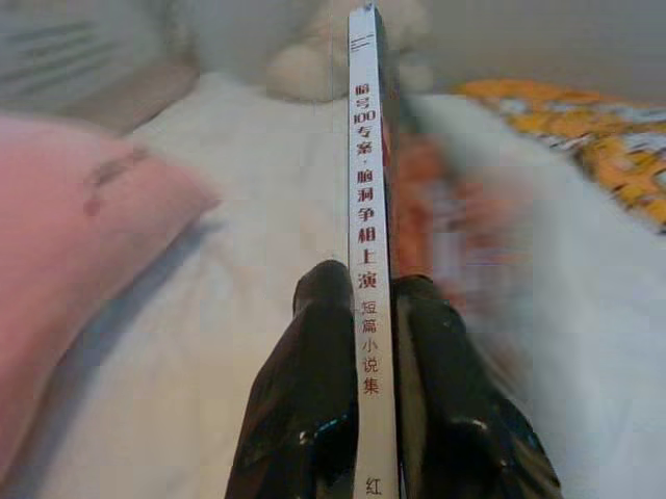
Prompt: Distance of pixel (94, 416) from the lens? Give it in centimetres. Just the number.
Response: 27.4

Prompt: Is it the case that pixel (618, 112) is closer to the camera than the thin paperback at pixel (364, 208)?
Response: No.

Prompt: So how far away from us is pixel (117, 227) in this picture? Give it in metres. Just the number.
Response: 0.300

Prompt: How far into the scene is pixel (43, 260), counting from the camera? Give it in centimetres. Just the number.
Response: 24.7

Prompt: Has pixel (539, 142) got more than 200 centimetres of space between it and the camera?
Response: No.

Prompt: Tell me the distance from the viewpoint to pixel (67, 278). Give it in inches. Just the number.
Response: 9.9

